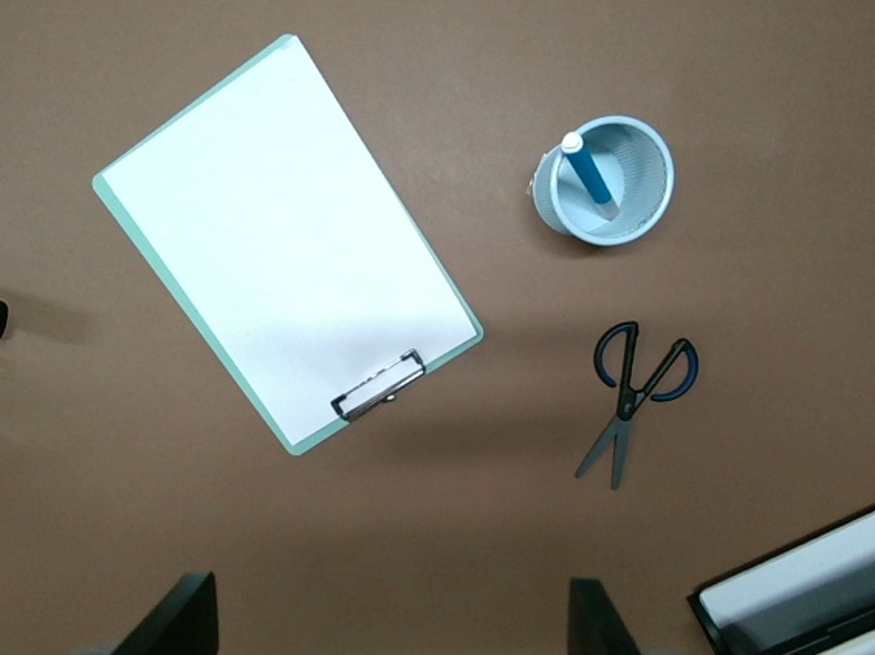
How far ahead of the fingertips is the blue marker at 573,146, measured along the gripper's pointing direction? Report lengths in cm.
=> 26.4 centimeters ahead.
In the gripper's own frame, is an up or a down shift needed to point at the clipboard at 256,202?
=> It's up in the gripper's frame.
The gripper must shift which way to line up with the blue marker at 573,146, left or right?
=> The answer is right.
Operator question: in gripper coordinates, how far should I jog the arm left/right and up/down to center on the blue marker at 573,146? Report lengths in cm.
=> Move 10.6 centimeters right and 18.5 centimeters up.
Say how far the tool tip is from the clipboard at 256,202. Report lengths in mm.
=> 448 millimeters.
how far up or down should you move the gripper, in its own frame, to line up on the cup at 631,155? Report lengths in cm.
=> Move the gripper 19.7 centimeters up.
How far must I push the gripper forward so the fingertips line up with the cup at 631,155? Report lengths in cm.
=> 33.6 centimeters forward.
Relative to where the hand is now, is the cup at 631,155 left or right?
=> Easy: right.
